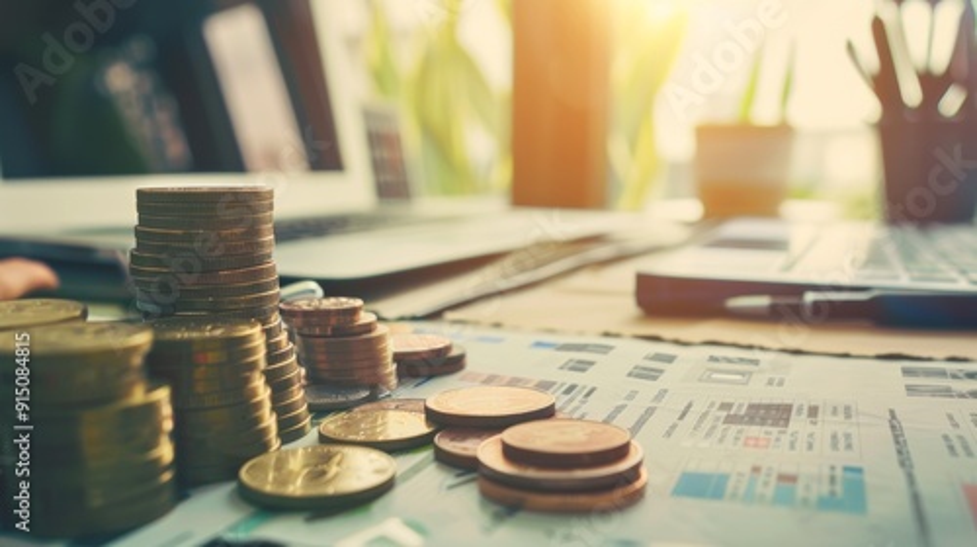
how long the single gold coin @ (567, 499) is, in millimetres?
24 millimetres
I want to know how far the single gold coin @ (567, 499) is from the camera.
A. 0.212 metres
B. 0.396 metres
A. 0.212 metres
